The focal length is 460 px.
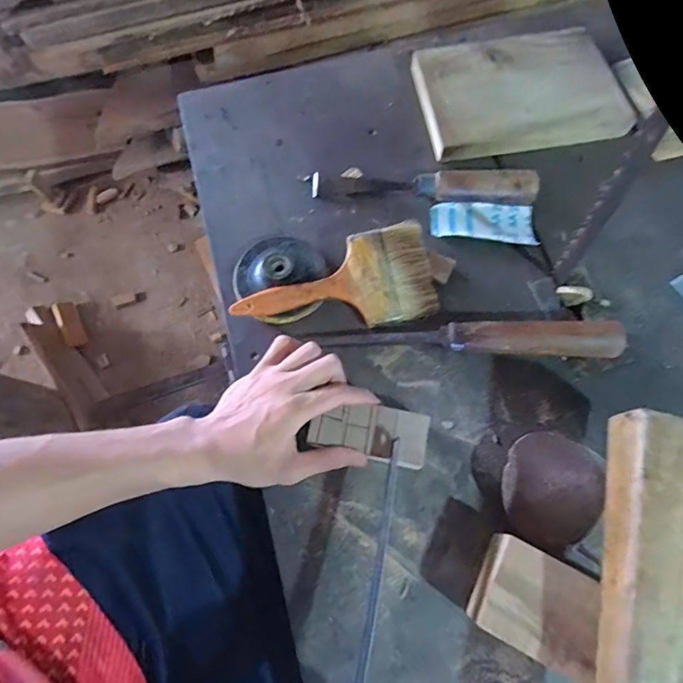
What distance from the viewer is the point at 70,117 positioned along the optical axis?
51.19 inches

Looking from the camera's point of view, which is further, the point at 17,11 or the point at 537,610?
the point at 17,11

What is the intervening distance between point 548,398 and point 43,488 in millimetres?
408

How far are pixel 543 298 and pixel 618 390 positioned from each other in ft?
0.344

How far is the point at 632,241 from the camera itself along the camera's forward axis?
45.2 centimetres

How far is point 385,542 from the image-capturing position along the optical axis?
37.1 centimetres

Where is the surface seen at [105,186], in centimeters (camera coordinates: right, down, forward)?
(-67.2, -44.0, 129.9)

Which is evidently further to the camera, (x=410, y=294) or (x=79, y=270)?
(x=79, y=270)

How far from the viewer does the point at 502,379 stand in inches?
16.38

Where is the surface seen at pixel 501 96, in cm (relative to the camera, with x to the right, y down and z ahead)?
(17.4, -26.6, 49.6)

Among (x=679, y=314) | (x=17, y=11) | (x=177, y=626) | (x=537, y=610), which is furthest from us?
(x=17, y=11)

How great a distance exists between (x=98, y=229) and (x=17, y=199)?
0.756ft

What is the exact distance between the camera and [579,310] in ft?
1.447

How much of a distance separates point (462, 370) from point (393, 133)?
0.917 feet

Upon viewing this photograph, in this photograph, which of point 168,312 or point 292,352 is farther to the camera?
point 168,312

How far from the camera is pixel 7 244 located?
1313 mm

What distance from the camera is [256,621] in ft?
1.288

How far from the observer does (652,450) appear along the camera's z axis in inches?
12.20

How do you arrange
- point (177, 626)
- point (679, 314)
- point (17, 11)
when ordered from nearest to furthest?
point (177, 626) < point (679, 314) < point (17, 11)

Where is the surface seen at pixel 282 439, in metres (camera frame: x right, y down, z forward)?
(-0.046, 0.075, 0.353)

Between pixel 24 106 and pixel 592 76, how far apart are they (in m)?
1.479

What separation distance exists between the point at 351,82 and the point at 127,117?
0.945m

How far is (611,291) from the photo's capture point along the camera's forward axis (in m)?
0.441
